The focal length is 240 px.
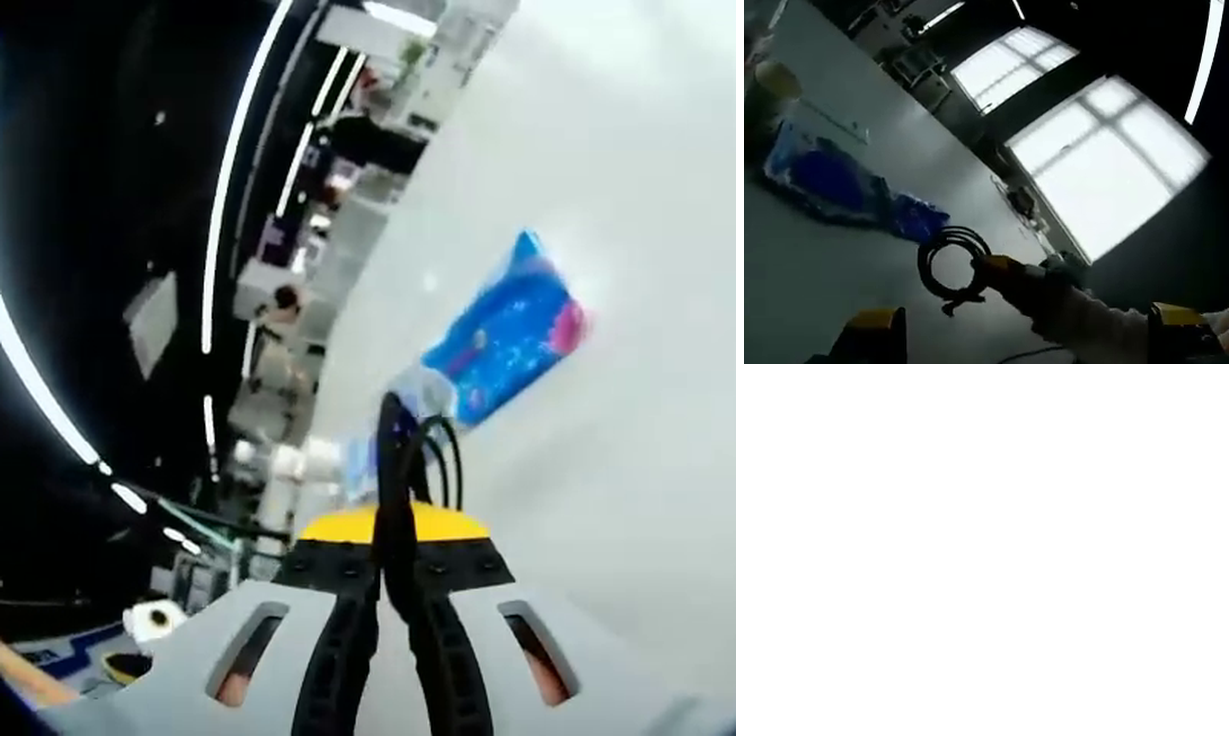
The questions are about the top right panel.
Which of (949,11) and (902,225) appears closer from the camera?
(902,225)

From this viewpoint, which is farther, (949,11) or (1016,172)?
(949,11)

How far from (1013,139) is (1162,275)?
7.297ft

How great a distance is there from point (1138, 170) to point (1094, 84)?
1.375 meters

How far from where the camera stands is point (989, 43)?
4.132m

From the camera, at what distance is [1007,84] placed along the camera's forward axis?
11.072 feet

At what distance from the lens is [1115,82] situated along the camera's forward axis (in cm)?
263.0

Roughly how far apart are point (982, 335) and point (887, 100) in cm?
69.4

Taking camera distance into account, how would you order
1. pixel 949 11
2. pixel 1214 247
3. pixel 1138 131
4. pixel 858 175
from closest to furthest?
1. pixel 858 175
2. pixel 1214 247
3. pixel 1138 131
4. pixel 949 11

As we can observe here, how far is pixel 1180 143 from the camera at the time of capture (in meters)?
1.909

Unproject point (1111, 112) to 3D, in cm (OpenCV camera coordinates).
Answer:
(143.5, -85.5, 247.6)

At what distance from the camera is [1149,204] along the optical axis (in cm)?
187.1

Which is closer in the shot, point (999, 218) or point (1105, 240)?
point (999, 218)

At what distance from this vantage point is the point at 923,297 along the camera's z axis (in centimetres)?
29.5

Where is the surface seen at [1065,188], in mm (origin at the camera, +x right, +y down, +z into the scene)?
(818, 64, 2375)

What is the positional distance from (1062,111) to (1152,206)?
5.202 feet

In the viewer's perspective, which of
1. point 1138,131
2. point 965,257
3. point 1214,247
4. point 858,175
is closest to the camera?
point 858,175

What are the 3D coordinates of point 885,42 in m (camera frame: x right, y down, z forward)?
(-1.355, -1.782, 2.479)

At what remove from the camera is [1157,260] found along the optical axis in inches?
63.70

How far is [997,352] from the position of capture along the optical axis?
31.8 centimetres

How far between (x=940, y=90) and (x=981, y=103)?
64.9cm

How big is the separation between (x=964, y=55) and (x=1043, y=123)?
2565 mm

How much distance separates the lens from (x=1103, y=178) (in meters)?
2.220
